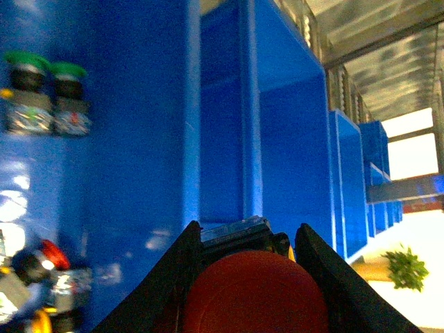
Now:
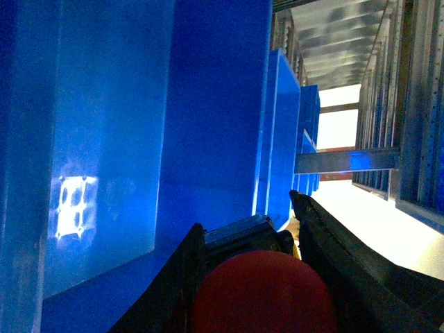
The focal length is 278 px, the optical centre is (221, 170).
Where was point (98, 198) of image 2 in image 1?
hidden
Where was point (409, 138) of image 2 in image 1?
out of view
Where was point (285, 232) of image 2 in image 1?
on the gripper
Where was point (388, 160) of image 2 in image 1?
out of view
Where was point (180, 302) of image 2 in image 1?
on the gripper
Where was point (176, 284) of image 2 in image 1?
on the gripper
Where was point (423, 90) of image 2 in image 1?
out of view
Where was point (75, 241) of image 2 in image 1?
hidden
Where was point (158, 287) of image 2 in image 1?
on the gripper
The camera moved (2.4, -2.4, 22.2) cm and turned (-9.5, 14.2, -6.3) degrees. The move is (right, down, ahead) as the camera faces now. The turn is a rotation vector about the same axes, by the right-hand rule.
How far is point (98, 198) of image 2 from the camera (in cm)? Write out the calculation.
Same point in image 1: hidden, so can't triangulate
Estimated depth ≈ 36.3 cm
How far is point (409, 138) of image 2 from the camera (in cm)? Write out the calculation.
Same point in image 1: out of view, so can't triangulate
Estimated depth ≈ 83.0 cm
